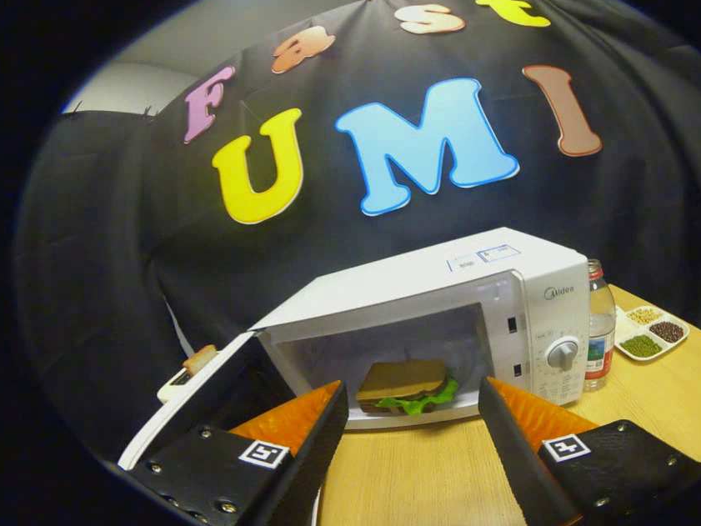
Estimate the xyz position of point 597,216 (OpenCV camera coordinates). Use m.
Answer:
(0.546, -0.137, 0.424)

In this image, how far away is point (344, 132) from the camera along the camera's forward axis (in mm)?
585

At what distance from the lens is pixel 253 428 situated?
0.090m

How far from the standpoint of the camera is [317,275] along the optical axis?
679 mm

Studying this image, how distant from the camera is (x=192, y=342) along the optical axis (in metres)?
0.906

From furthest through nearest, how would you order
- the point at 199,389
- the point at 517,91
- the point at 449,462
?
the point at 517,91
the point at 449,462
the point at 199,389

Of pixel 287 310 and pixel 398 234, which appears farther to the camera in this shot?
pixel 398 234

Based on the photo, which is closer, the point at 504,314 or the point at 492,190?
the point at 504,314

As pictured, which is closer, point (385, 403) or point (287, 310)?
point (385, 403)

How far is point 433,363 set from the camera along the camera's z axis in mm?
346

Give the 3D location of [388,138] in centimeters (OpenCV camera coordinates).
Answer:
(7.0, -31.5, 54.2)

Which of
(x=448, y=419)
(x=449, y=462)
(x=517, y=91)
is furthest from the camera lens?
(x=517, y=91)

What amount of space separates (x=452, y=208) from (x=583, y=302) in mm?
388

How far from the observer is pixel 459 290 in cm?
23.6

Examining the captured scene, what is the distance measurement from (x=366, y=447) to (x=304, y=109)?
83.8 cm

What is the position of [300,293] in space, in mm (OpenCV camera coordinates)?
(-88, 58, 465)

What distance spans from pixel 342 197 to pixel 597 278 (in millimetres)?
534

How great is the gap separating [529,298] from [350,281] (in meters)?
0.270

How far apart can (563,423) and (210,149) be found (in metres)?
1.014

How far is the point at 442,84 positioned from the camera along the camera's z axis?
0.478m

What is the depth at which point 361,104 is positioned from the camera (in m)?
0.559

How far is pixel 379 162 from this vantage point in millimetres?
562

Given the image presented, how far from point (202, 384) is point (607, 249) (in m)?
0.787
